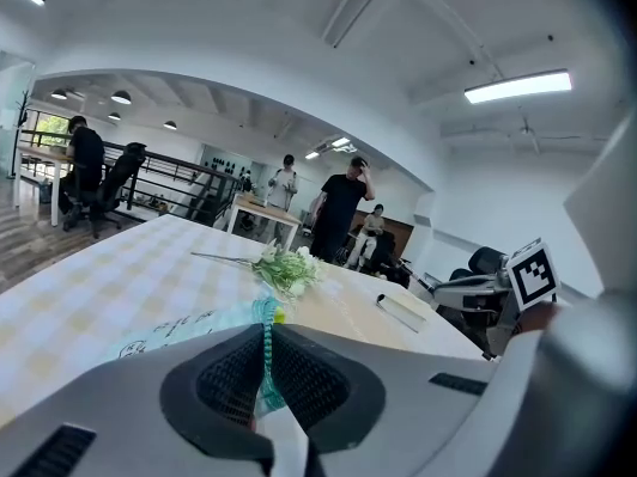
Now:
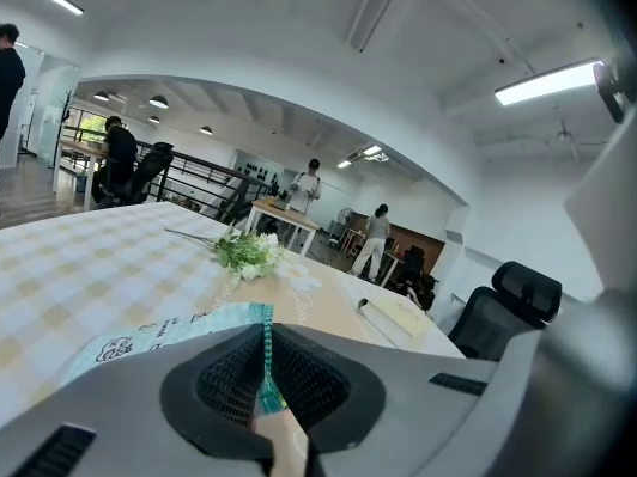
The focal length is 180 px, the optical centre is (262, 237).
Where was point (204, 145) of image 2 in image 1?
[168, 141]
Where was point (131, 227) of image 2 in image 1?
[159, 259]
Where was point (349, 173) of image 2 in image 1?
[316, 164]
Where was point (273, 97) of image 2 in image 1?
[243, 90]
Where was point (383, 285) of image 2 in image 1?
[362, 270]
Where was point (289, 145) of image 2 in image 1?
[256, 137]
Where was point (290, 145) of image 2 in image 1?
[257, 137]
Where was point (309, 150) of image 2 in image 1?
[276, 142]
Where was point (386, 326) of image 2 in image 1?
[401, 313]
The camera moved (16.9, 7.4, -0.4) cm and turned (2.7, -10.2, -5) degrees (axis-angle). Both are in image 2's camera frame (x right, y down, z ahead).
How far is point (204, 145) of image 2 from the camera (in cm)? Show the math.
Same point in image 1: (168, 141)
Lens distortion: too large to triangulate
Estimated depth ≈ 427.3 cm
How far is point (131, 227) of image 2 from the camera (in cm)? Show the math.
Same point in image 1: (159, 259)
Lens distortion: too large to triangulate
Estimated depth ≈ 39.3 cm
